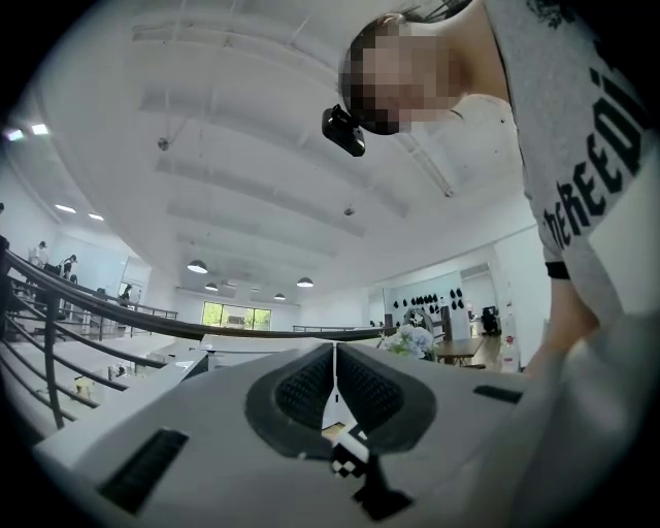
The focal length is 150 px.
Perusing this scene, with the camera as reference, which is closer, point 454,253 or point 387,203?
point 454,253

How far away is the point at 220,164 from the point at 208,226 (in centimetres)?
207.2

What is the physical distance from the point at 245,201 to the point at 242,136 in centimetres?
155.7

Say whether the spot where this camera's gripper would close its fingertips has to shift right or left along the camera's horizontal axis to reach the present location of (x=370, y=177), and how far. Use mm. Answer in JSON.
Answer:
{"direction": "right", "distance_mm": 778}

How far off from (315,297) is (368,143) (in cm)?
545.8

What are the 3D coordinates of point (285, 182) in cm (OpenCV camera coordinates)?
(-93.3, -168.0, 291.7)

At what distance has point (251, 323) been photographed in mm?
5645

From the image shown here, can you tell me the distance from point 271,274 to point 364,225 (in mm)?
4229

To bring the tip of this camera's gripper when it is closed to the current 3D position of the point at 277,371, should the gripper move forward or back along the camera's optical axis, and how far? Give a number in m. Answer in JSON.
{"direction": "back", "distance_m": 0.045}

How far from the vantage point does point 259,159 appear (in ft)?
7.811

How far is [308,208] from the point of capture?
143.97 inches

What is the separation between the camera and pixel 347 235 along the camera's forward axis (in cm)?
459.3

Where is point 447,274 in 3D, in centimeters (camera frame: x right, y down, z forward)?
(329.5, 32.8, 377.4)

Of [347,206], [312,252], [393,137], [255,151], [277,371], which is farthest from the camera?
[312,252]

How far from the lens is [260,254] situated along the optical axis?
516.2cm

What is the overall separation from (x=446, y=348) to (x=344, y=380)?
7.414 ft

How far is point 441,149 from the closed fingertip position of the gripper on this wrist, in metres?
2.989

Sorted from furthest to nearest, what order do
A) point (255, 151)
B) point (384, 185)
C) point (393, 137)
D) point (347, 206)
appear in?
1. point (347, 206)
2. point (384, 185)
3. point (255, 151)
4. point (393, 137)

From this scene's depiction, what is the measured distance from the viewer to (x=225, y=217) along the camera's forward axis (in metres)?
3.567

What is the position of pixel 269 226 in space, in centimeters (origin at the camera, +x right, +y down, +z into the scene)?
(-167.2, -101.9, 404.9)

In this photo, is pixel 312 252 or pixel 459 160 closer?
pixel 459 160

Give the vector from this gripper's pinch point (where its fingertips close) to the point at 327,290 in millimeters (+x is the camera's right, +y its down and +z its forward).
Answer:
(-119, 951, 5566)

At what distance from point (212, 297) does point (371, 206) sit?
656.4 cm

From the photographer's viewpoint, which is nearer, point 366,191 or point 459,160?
point 459,160

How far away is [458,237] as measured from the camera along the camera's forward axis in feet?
8.384

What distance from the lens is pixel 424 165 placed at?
2.083 meters

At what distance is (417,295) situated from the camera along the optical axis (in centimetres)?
441.0
